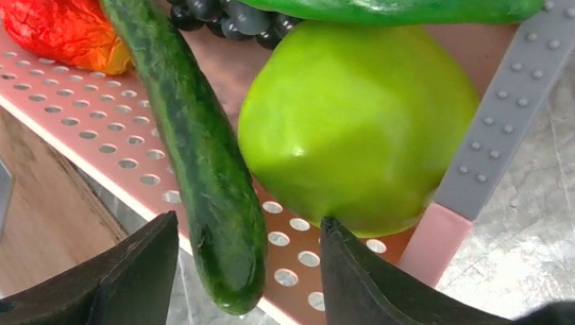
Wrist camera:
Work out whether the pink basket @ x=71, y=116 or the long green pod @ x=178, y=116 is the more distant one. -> The pink basket
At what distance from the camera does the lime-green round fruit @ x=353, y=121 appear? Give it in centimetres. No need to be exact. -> 13 cm
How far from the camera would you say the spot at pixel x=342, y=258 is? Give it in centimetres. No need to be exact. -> 10 cm
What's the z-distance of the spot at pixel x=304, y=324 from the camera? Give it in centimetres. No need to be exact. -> 15 cm
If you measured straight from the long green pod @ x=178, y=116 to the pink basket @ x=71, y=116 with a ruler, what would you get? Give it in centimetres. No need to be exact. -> 8 cm
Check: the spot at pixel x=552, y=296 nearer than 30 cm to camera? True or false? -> True
